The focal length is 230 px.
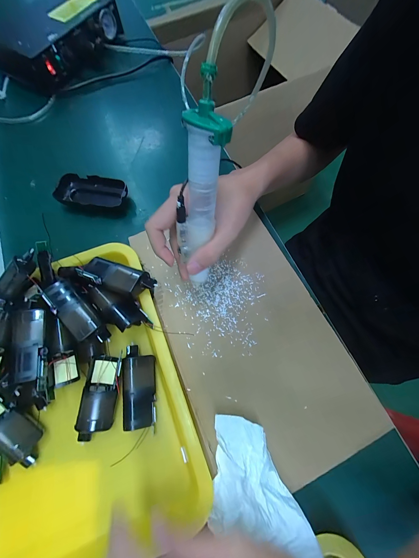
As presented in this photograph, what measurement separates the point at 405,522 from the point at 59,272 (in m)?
0.473

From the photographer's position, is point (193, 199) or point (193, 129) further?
point (193, 199)

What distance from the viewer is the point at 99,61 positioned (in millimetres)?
523

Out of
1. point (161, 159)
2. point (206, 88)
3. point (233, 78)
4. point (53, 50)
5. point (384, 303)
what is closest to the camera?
point (206, 88)

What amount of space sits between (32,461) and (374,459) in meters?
0.375

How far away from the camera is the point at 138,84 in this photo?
0.504 meters

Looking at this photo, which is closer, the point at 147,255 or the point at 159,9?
the point at 147,255

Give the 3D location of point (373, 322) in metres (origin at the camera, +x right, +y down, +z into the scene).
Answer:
(0.246, 0.064, 0.345)

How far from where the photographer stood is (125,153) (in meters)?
0.650

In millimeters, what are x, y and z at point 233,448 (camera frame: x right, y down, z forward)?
(25, 175, 237)

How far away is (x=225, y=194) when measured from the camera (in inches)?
8.94

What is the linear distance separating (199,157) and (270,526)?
0.324 metres

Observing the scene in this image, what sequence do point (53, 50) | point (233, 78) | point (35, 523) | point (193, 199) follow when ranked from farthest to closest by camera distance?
point (233, 78), point (53, 50), point (35, 523), point (193, 199)

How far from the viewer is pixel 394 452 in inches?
10.09

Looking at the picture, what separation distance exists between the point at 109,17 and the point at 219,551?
85.7 centimetres

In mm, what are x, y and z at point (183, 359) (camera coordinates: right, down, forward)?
(-32, 101, 287)

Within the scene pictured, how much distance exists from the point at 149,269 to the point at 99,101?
44.4 cm

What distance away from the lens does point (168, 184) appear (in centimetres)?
81.7

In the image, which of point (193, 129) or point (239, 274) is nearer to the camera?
point (193, 129)

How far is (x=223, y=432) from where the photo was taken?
238 mm

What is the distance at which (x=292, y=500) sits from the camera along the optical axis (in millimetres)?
223

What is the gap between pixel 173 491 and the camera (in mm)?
239

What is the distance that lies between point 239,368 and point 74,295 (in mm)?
218
